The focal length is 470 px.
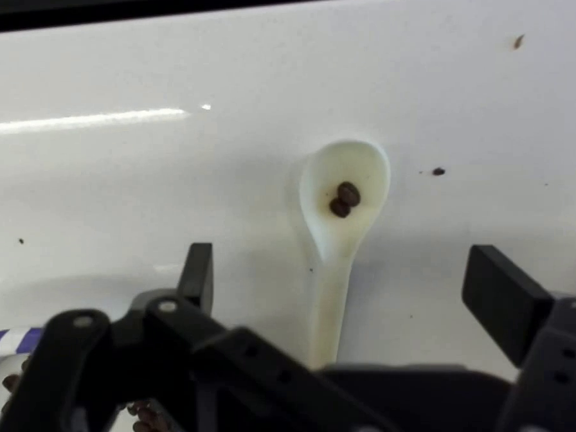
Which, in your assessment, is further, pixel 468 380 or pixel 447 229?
pixel 447 229

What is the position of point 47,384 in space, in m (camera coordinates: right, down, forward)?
(-0.045, 0.031, 0.084)

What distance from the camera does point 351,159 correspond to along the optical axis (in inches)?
7.43

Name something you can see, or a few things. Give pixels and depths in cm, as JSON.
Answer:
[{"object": "bench", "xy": [123, 185], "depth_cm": 19.3}, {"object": "pale spoon", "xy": [339, 253], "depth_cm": 20.4}]

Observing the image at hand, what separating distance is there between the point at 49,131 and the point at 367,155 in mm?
127

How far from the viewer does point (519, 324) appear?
135 mm

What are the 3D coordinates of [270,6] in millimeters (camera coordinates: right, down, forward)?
(-7, -82, 183)

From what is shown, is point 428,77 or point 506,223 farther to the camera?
point 506,223

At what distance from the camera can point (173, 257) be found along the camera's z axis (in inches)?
8.17

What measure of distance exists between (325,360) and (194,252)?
0.377 feet

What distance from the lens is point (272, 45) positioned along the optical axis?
0.582 feet

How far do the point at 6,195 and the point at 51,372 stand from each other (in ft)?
0.432

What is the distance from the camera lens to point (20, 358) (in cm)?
21.7

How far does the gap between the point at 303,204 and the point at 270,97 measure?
45mm

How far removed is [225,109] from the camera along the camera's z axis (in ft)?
0.607

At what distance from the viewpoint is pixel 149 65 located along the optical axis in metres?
0.176

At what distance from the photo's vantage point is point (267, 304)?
221 mm

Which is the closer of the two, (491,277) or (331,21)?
(491,277)
